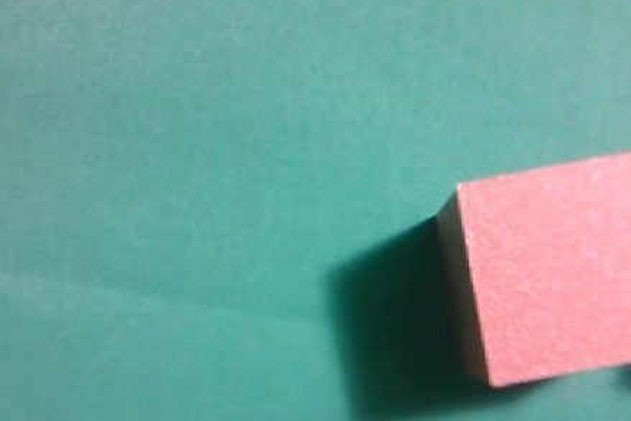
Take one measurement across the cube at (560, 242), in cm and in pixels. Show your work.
Actual span: about 3.0 cm
Opposite edges: (547, 167), (582, 368)
Apparent span = sqrt((582 - 547)^2 + (368 - 167)^2) = 204 px
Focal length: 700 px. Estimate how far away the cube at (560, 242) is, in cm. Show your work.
Depth = focal length * actual span / apparent span = 700 * 3.0 / 204 = 10.3 cm
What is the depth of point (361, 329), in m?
0.13
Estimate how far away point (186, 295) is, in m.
0.14
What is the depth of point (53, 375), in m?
0.14
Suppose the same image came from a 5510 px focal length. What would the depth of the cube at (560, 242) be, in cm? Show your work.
Depth = focal length * actual span / apparent span = 5510 * 3.0 / 204 = 81.0 cm
